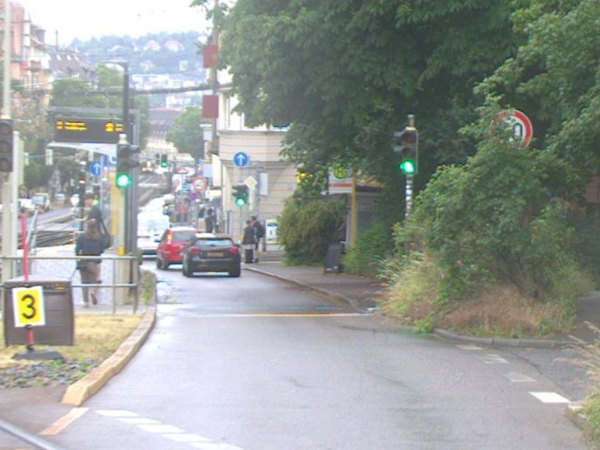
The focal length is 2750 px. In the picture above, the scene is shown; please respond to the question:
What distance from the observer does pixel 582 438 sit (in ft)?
59.2

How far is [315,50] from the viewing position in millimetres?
54629

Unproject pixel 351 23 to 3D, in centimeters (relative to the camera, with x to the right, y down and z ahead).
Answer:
(99, -387, 5342)

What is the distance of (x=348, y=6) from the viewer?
5396cm

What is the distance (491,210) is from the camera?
34236mm

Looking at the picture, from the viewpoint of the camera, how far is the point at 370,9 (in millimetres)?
53788

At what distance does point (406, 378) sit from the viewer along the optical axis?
2398 cm

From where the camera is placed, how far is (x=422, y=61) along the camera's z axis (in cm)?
5311

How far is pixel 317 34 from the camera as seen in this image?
179 ft

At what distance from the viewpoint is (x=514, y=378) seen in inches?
955

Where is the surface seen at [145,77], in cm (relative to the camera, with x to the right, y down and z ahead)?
(-382, -363, 6814)

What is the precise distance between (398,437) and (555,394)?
461 cm

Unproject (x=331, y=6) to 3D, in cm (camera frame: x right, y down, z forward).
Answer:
(60, -418, 5305)
